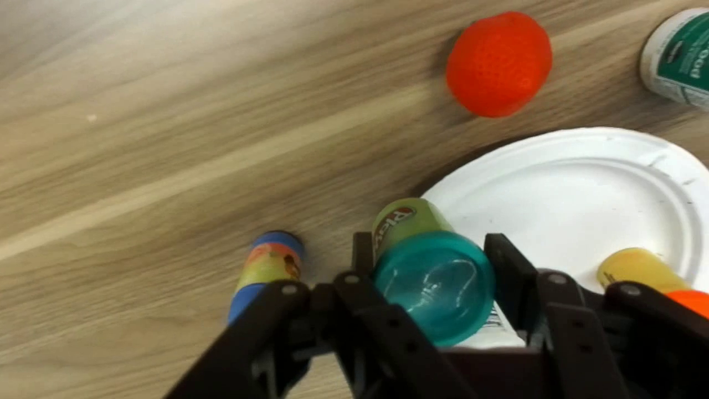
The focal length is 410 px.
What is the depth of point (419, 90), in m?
0.213
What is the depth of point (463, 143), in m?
0.228
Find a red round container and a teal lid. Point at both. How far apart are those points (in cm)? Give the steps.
Red round container: at (499, 64), depth ~ 16.6 cm
Teal lid: at (435, 285), depth ~ 15.4 cm
Difference in the image plane ~ 9.3 cm
Depth difference = 16.6 - 15.4 = 1.2 cm
Distance = sqrt(difference in the image plane**2 + depth difference**2) = sqrt(9.3**2 + 1.2**2) = 9.4 cm
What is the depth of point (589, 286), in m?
0.279
